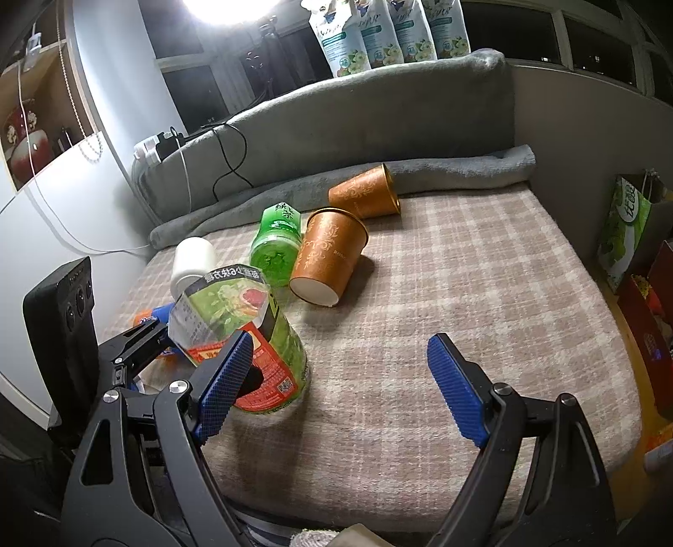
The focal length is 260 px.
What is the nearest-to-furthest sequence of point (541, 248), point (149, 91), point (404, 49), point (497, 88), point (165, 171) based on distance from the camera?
point (541, 248)
point (497, 88)
point (404, 49)
point (165, 171)
point (149, 91)

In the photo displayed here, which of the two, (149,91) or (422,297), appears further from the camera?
(149,91)

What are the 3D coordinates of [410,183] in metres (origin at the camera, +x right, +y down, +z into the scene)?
(0.108, -0.123, 0.365)

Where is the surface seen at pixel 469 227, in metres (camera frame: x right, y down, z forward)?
(0.161, -0.047, 0.287)

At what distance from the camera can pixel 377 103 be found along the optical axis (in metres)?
0.337

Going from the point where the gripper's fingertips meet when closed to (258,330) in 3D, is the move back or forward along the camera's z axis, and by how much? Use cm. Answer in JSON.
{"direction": "forward", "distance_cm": 2.2}

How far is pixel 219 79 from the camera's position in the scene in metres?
0.892

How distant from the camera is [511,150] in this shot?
12.01 inches

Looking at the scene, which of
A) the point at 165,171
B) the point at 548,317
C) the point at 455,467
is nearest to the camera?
the point at 455,467

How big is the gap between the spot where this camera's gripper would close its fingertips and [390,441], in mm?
95

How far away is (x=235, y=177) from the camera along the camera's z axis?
46.7cm

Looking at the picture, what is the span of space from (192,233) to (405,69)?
1.743 ft

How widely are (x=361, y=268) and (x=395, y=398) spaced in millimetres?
155

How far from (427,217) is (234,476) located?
0.361m

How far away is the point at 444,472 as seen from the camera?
11.8cm

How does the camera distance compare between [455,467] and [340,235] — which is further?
[340,235]

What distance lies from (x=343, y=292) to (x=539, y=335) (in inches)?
7.41

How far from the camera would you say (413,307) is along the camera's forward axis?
9.02 inches

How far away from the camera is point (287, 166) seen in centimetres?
43.7

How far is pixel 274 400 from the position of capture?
0.549ft

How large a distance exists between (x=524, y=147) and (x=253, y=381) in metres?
0.440

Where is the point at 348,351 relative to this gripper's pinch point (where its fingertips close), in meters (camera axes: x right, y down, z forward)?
(0.008, 0.037, 0.087)

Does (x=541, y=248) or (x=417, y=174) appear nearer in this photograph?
(x=541, y=248)

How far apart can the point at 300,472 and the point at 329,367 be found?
0.313 feet

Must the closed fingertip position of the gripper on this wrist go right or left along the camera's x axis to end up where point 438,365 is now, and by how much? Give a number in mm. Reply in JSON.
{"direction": "right", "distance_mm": 41}

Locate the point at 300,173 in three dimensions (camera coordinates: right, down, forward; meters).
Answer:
(-0.067, -0.166, 0.444)

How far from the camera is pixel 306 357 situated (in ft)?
0.735
